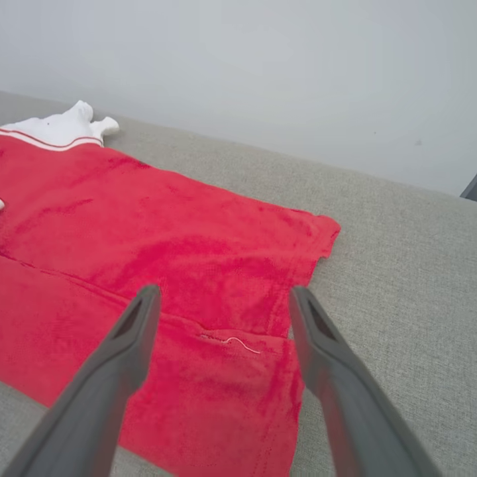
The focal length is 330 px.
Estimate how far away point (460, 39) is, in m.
0.399
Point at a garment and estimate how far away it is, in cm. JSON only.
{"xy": [107, 226], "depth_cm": 30.8}
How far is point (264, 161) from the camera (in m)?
0.388
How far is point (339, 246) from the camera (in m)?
0.302
